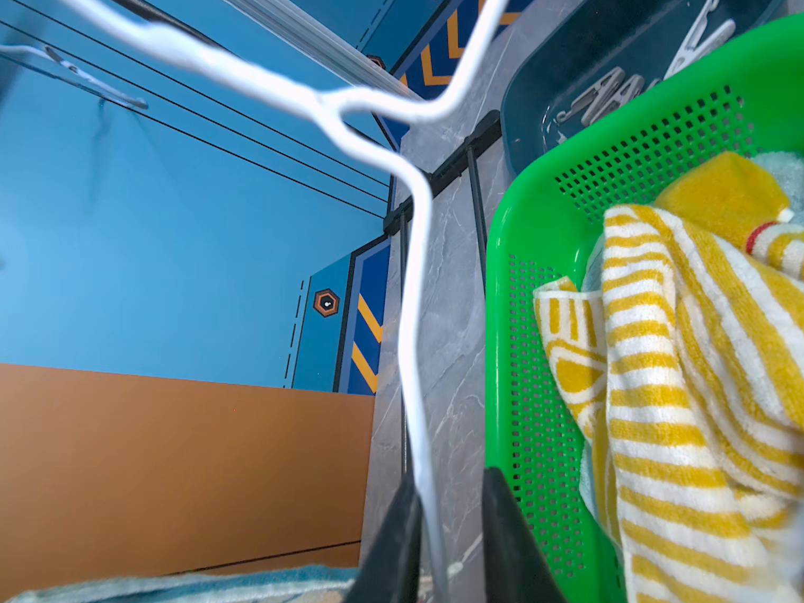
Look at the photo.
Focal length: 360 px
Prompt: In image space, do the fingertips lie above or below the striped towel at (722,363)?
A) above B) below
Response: B

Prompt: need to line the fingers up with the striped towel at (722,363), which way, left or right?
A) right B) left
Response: A

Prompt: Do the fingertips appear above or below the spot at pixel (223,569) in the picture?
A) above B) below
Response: A

